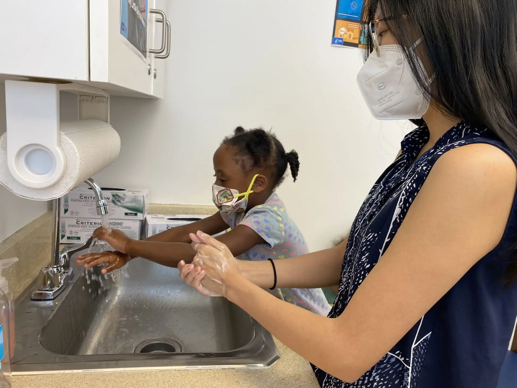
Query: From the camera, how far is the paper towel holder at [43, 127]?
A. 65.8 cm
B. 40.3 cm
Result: A. 65.8 cm
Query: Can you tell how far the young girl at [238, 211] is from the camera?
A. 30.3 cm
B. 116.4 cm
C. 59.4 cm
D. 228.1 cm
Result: B. 116.4 cm
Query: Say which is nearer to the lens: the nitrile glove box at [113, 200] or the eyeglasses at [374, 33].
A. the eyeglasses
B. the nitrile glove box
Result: A. the eyeglasses
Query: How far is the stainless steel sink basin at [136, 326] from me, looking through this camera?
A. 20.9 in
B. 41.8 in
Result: B. 41.8 in
